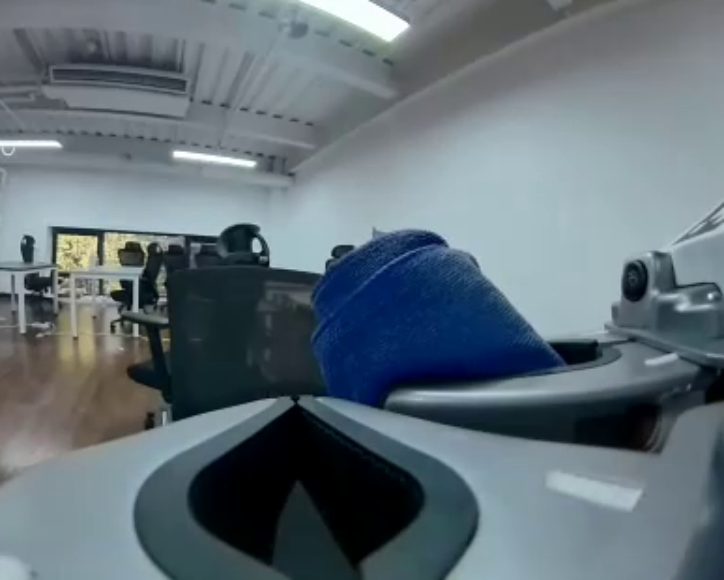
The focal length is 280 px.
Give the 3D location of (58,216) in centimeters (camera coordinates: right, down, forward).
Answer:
(-491.6, -115.9, 286.8)

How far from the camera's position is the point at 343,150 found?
11.420 ft

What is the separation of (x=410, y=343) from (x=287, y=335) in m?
0.705

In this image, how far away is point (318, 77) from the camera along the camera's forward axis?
102.38 inches

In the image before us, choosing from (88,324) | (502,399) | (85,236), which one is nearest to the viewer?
(502,399)

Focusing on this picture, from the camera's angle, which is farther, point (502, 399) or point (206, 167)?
point (206, 167)

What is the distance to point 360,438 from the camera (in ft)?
0.273

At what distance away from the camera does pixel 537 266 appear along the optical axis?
1.845 metres

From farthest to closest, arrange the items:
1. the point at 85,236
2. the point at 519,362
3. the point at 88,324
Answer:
the point at 85,236 → the point at 88,324 → the point at 519,362

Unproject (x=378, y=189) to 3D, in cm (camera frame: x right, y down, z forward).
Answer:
(21.1, -108.9, 303.3)

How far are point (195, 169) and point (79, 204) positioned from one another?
2.166m

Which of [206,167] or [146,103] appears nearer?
[146,103]

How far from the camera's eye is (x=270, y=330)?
73.9cm

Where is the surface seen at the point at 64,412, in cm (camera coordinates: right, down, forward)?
(-168.9, 80.9, 103.6)

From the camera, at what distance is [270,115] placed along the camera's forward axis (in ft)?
10.977

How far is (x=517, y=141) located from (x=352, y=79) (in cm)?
149.5

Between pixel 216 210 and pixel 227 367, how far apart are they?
478.1 cm

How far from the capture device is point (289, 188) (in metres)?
4.793

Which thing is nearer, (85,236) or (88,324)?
(88,324)

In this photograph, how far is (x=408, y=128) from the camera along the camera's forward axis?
2.610 metres

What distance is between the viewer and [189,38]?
1.359 m

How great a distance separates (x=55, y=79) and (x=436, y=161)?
145.63 inches

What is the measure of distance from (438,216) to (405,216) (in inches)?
15.72
